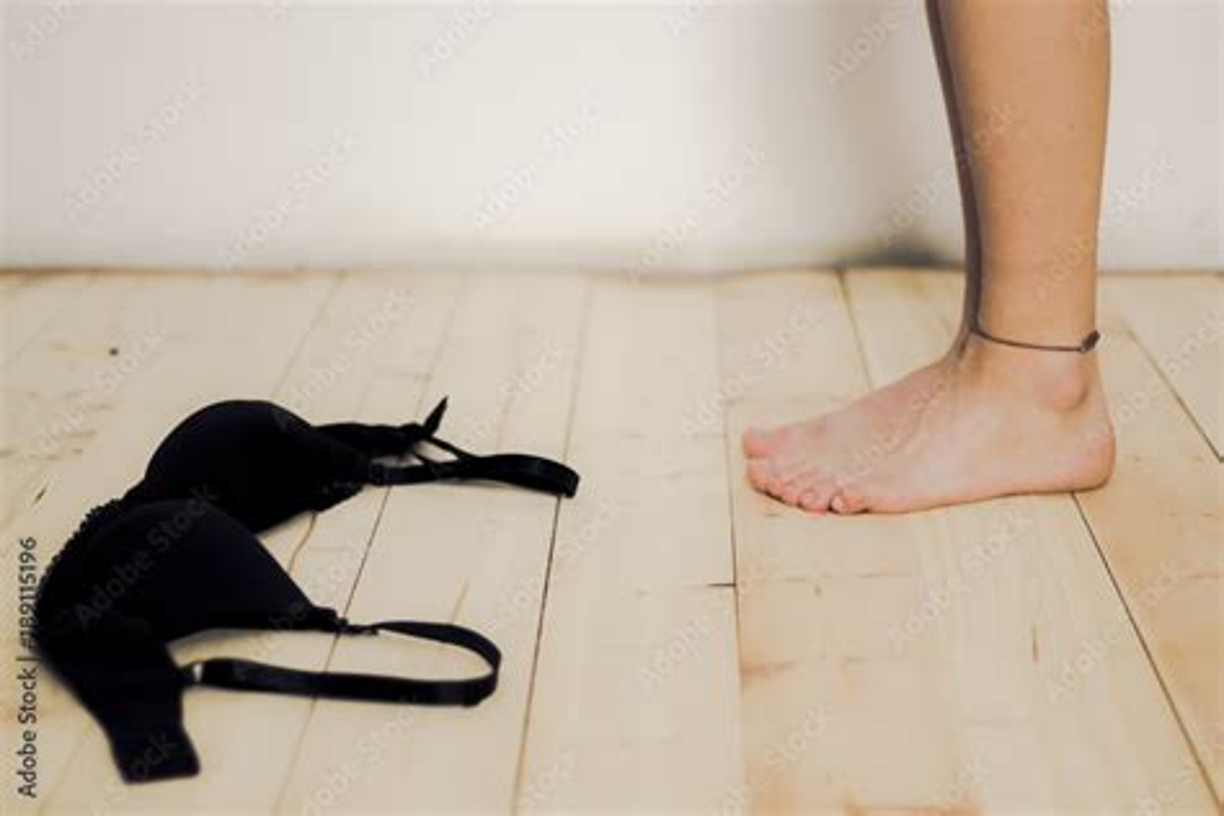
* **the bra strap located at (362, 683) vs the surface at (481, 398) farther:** The surface at (481, 398).
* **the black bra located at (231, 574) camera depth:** 1.5 meters.
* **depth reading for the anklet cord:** 1.6 meters.
